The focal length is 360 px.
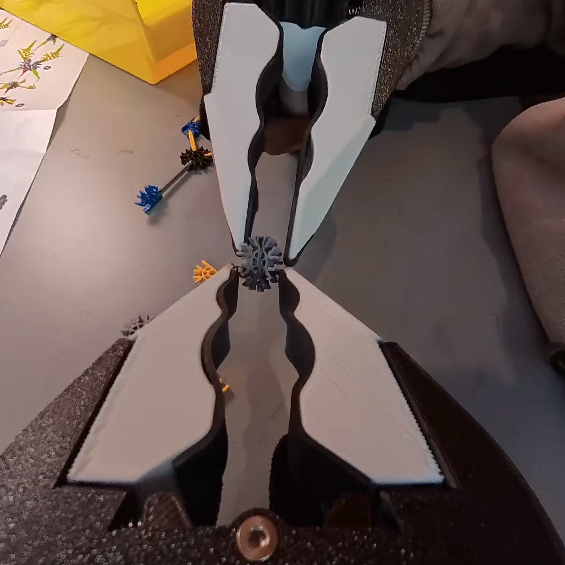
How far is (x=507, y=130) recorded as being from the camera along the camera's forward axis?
260mm

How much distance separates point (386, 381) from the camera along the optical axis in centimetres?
8.4

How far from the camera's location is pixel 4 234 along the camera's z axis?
0.23 m

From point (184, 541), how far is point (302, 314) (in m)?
0.07

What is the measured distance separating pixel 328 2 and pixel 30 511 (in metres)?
0.20

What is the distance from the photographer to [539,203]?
215mm

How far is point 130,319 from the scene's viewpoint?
19.7 cm

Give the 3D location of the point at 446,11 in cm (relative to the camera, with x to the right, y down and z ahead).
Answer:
(10.5, -17.4, 25.6)

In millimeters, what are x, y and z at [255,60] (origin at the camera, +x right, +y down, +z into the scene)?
(-12, -88, 153)

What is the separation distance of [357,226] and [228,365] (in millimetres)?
124

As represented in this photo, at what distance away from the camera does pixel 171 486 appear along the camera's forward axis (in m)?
0.06

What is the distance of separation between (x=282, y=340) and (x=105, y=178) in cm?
17.8

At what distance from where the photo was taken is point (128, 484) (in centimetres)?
5.9

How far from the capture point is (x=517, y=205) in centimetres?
23.1

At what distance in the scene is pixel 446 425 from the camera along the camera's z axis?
7.3 centimetres

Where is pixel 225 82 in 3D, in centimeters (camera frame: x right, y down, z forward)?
(-2.4, -7.9, 15.1)
